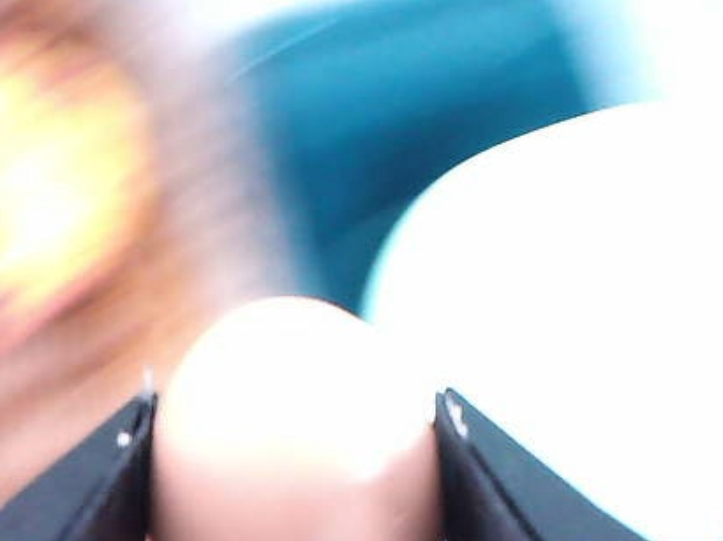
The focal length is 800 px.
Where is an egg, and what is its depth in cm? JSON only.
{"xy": [298, 489], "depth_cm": 9.6}
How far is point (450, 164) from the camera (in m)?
0.32
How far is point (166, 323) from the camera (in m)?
0.25
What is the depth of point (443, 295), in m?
0.28
